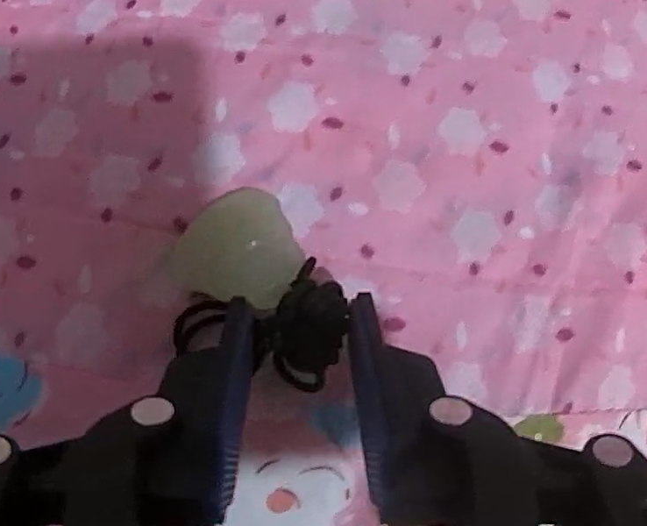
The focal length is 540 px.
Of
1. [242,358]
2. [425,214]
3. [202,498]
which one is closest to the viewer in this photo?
[202,498]

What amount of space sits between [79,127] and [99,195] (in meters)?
0.024

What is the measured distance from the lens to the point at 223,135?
153mm

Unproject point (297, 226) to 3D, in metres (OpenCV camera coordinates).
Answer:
(-0.007, -0.010, 0.150)

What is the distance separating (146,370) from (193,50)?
99 millimetres

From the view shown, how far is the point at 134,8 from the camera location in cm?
16.0

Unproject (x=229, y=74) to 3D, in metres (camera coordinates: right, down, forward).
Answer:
(-0.029, -0.058, 0.158)

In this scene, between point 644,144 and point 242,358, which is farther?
point 644,144

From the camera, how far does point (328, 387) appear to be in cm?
14.1

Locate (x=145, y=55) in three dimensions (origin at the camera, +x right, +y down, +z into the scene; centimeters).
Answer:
(-5.7, -6.5, 15.6)

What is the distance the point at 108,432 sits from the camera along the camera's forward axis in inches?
2.80

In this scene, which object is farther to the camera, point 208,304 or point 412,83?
point 412,83

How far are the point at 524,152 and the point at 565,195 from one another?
1.9 centimetres

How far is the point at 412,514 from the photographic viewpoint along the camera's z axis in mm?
71

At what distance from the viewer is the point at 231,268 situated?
123 millimetres

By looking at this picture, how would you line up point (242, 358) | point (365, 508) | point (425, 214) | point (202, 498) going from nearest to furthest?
point (202, 498)
point (242, 358)
point (365, 508)
point (425, 214)

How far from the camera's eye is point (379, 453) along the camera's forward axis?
0.078m

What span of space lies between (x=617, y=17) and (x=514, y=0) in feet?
0.151

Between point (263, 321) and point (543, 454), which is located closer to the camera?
point (543, 454)

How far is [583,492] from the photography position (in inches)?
2.63

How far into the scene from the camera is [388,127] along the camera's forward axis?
6.24 inches

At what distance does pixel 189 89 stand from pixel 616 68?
0.152 metres
